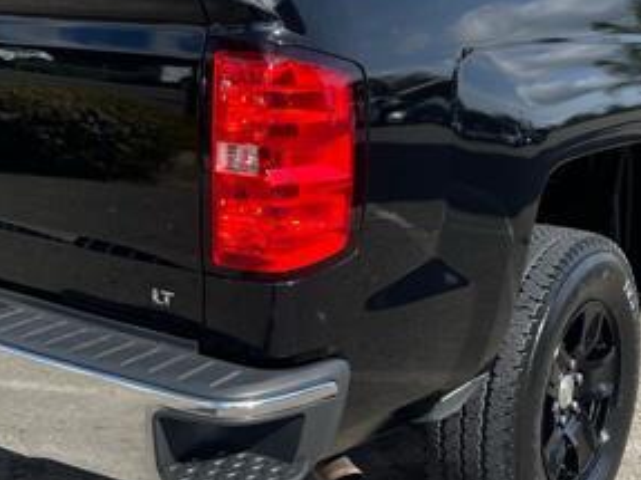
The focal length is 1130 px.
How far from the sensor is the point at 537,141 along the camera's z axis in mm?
2621

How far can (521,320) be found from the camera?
9.16ft

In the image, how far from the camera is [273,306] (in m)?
2.21

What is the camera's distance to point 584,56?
9.36ft

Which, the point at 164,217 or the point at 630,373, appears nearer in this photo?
the point at 164,217

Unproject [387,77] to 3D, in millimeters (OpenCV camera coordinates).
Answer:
(136, -330, 2268)

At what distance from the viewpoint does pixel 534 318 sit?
2791 millimetres

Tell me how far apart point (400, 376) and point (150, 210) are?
651 millimetres

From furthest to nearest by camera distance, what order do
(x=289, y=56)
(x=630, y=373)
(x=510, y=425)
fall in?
1. (x=630, y=373)
2. (x=510, y=425)
3. (x=289, y=56)

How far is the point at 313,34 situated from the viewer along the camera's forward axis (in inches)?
85.3

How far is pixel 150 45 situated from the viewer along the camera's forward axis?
2249 millimetres

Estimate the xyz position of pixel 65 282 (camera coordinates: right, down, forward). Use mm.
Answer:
(-572, 94, 2534)

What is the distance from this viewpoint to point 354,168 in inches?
87.8

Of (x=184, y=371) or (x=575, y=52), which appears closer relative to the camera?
(x=184, y=371)

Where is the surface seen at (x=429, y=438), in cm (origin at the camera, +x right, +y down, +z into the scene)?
(27, 50, 289)

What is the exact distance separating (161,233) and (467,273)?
27.1 inches

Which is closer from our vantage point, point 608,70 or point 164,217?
point 164,217

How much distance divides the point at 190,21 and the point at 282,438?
838 millimetres

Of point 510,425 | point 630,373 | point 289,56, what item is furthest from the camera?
point 630,373

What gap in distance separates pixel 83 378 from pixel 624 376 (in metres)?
1.72

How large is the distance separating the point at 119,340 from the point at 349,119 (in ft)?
2.20

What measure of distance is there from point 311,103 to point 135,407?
0.68 meters

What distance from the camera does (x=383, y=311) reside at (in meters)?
2.36
